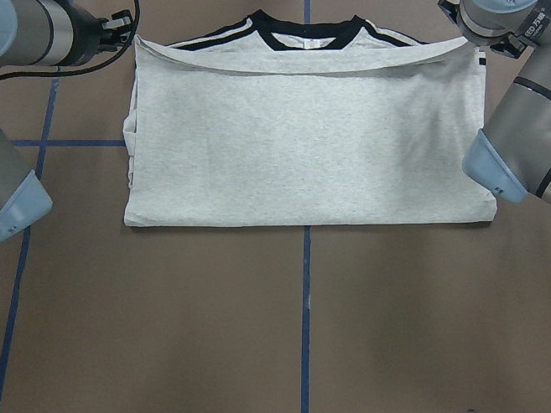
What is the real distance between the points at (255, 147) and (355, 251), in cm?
22.1
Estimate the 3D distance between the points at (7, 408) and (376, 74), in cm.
70.7
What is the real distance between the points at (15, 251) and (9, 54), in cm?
35.7
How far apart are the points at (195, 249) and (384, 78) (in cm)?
39.9
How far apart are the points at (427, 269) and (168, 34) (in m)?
0.569
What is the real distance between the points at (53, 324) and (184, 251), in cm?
19.8
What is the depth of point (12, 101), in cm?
92.4
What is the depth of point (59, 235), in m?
0.842
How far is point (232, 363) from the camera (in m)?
0.785
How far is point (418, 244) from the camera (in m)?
0.845
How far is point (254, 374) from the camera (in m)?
0.781
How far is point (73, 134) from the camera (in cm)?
89.8
